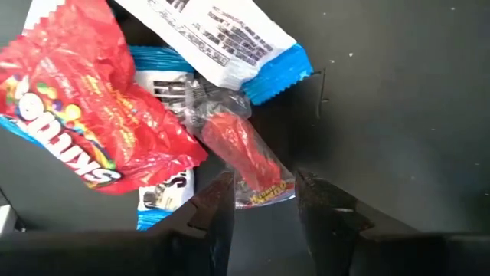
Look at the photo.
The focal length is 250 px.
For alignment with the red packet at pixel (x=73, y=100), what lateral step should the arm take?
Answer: 7.6 centimeters to the left, approximately.
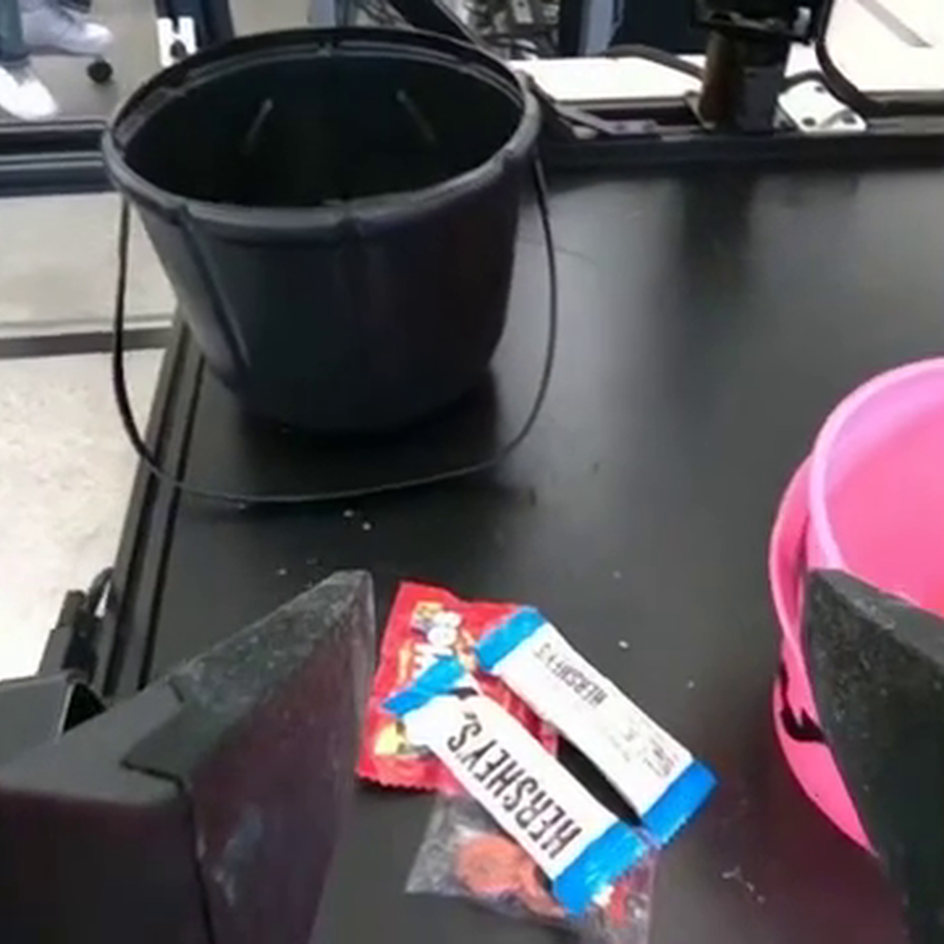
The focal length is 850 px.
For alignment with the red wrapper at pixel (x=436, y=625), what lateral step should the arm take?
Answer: 4.3 centimeters to the left, approximately.
